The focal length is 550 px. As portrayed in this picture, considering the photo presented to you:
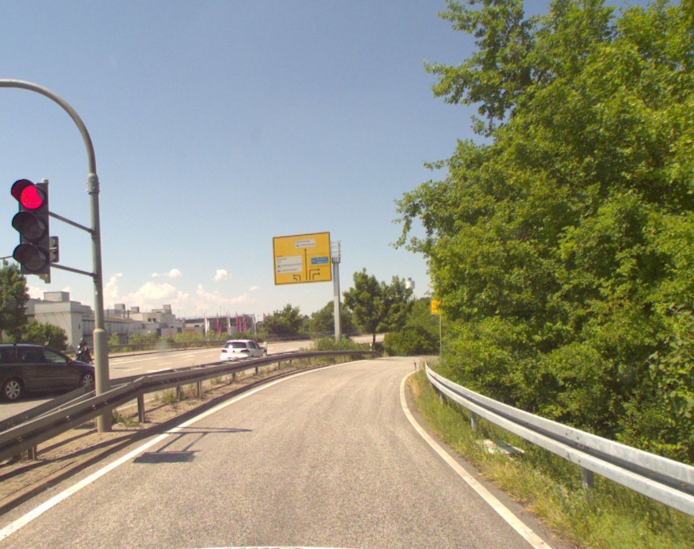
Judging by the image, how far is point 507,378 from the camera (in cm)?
1117

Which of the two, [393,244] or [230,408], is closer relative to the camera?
[230,408]

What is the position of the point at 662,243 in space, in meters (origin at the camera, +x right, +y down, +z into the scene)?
(3.39, -0.29, 6.89)

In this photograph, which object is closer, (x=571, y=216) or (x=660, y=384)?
(x=660, y=384)

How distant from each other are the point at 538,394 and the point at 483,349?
1364mm

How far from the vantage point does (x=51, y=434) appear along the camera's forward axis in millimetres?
6086

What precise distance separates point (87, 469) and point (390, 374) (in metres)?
20.2

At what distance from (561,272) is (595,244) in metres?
0.88

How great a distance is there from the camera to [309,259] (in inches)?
1568

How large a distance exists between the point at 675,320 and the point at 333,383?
1414 centimetres

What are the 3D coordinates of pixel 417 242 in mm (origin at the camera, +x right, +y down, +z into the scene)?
(1809, -829, 16172)

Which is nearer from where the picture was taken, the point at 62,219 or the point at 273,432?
the point at 62,219

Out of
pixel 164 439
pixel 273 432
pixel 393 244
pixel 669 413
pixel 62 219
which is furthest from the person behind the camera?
pixel 393 244

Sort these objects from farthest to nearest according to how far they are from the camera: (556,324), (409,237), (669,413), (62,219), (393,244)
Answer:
(409,237) → (393,244) → (556,324) → (62,219) → (669,413)

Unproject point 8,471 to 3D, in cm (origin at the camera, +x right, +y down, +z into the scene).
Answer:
(-372, 210, 531)

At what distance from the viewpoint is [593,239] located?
329 inches

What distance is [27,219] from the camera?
20.7 feet

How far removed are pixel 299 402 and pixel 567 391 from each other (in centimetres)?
678

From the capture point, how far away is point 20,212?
6.29 m

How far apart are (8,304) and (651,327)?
140 ft

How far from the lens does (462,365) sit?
13.3m

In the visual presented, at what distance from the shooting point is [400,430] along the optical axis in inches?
374

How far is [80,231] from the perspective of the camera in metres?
7.83
